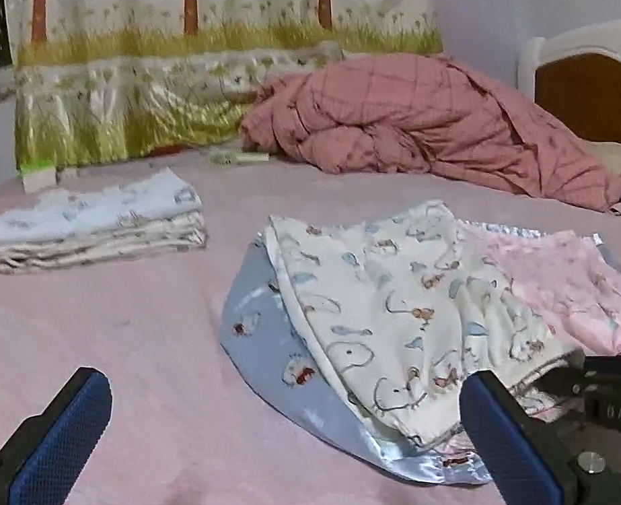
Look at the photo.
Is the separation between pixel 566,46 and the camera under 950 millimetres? no
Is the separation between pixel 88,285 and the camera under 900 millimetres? yes
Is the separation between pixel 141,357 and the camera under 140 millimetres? no
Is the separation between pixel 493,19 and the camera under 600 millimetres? no
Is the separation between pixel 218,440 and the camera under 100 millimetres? no
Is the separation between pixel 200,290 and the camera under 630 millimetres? yes
